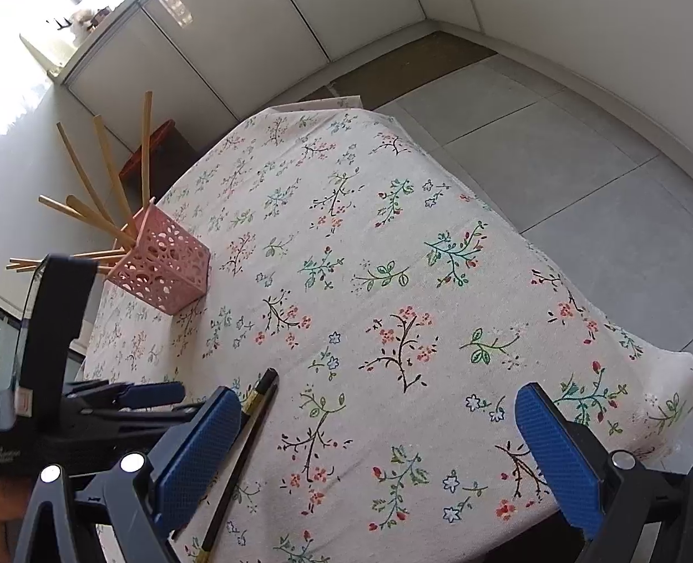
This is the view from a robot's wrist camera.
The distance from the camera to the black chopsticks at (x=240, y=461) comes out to 22.6 cm.
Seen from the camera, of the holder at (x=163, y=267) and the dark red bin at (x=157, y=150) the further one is the dark red bin.
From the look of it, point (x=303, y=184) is 36.2 cm from the camera.
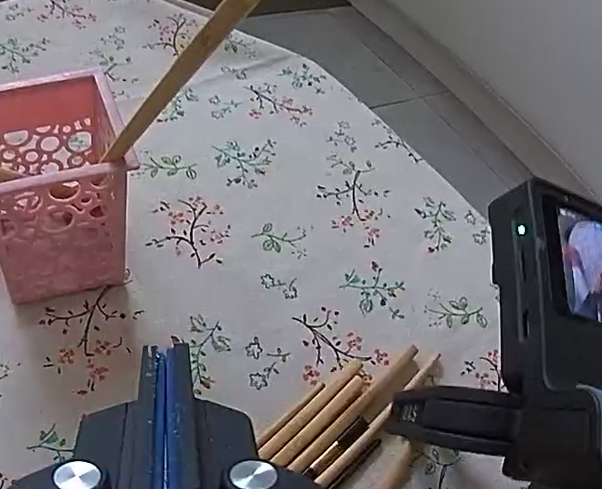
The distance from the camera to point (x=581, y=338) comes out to 16.4 cm.
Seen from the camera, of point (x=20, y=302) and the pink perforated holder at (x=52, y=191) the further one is point (x=20, y=302).
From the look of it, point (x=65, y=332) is 29.2 cm from the camera.
